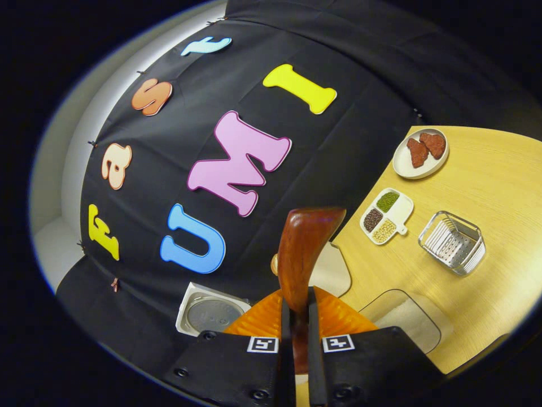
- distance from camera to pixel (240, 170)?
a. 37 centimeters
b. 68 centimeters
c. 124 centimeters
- b
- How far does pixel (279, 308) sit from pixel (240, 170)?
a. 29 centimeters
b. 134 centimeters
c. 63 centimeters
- c
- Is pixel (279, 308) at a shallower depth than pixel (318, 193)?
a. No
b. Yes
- b
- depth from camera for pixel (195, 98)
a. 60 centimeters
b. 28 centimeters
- a
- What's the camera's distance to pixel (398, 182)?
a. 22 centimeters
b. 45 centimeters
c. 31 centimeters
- b
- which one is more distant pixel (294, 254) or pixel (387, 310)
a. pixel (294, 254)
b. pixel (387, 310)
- b
